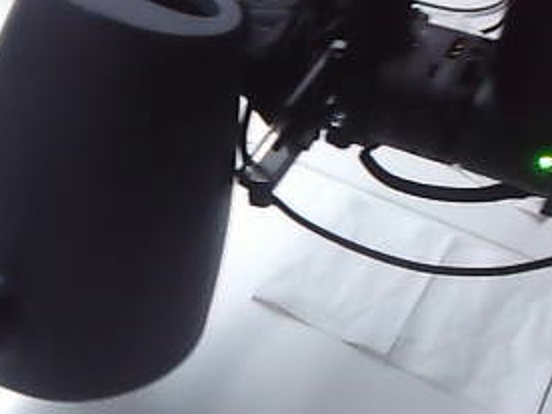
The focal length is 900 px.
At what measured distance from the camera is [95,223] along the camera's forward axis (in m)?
0.357

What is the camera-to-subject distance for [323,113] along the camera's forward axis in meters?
0.416

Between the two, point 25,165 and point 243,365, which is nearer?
point 25,165

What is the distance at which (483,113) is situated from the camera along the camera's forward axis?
40.0cm

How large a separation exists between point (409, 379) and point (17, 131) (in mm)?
301

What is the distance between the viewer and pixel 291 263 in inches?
23.84

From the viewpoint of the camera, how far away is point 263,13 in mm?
418

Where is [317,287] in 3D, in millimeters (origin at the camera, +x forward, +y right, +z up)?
(593, 27, -52)

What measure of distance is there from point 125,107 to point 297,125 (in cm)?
9.5

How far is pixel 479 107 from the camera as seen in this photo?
401 mm

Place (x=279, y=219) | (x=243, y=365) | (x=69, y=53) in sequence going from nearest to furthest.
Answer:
(x=69, y=53) → (x=243, y=365) → (x=279, y=219)

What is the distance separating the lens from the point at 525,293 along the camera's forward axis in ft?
2.035

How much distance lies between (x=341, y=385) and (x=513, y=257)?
0.181 metres

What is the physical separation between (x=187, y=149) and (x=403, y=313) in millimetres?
272

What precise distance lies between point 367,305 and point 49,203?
0.286 m

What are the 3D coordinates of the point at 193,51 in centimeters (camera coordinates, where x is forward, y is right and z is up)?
(34.3, -3.1, 5.8)

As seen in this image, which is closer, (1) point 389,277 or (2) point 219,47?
(2) point 219,47

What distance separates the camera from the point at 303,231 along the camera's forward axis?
632mm

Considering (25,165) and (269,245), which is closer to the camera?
(25,165)

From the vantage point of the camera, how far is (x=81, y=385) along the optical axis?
391mm

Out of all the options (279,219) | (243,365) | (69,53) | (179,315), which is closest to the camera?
(69,53)

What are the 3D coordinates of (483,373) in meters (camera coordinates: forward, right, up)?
(0.561, 0.126, -0.102)

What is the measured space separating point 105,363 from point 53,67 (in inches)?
5.15
